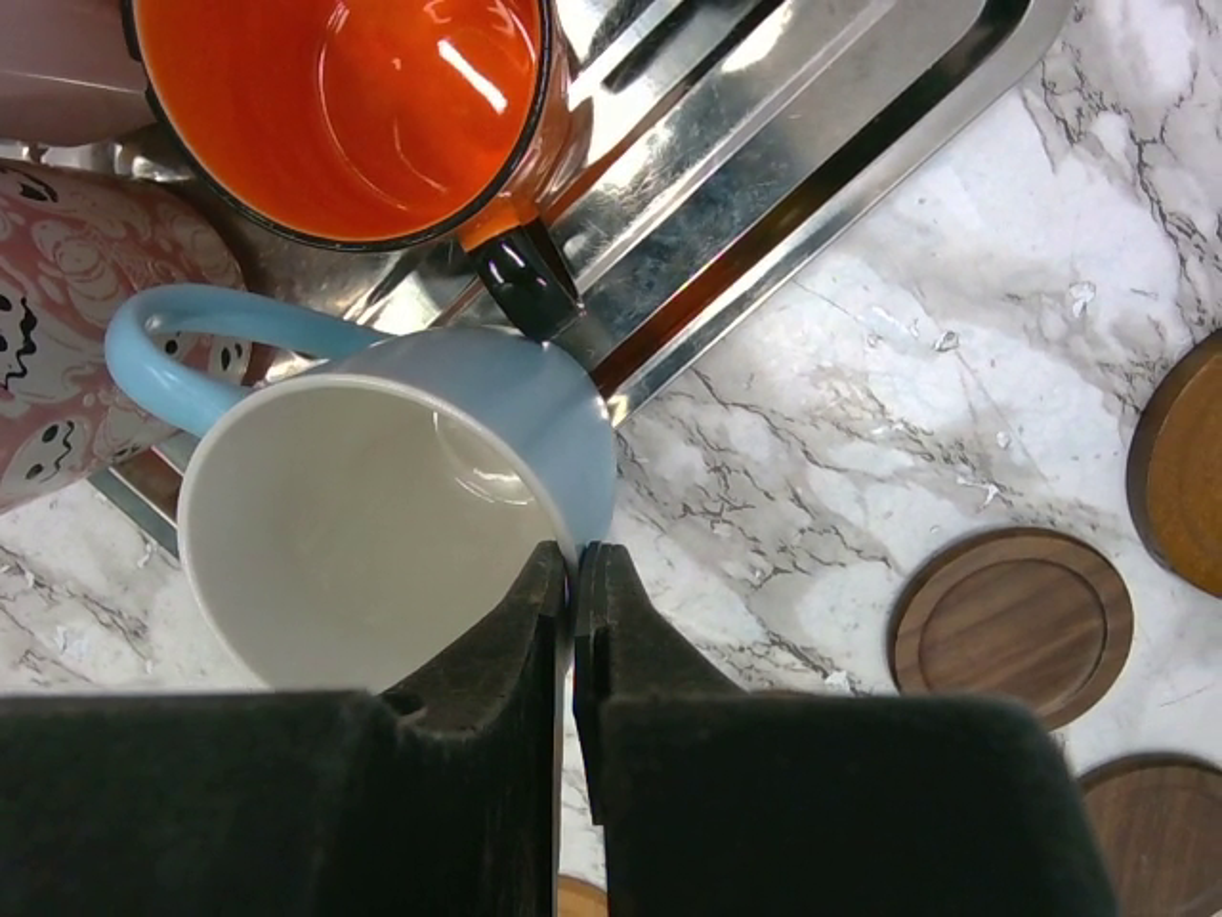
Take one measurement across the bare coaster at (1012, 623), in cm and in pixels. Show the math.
Actual size ~ 9.0 cm
Edges: (901, 591), (1129, 650)
Apparent size = sqrt((1129 - 901)**2 + (650 - 591)**2) = 236 px
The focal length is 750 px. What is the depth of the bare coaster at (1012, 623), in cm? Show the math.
Distance from the camera = focal length * actual size / apparent size = 750 * 9.0 / 236 = 28.6 cm
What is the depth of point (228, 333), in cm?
16.9
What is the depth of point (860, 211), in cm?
23.4
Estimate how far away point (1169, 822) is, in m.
0.30
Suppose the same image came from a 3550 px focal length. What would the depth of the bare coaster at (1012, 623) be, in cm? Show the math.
Distance from the camera = focal length * actual size / apparent size = 3550 * 9.0 / 236 = 135.4 cm
